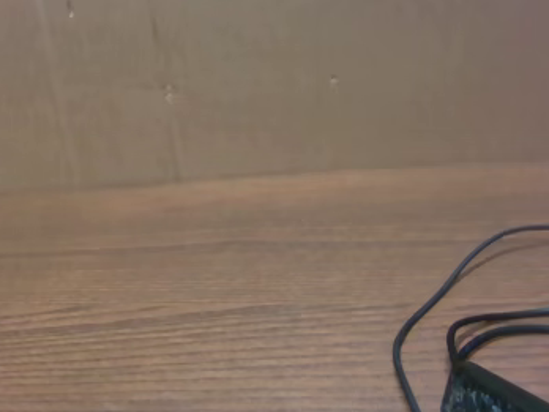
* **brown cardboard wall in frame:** yes
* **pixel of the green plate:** not in view
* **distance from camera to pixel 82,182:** 662 millimeters
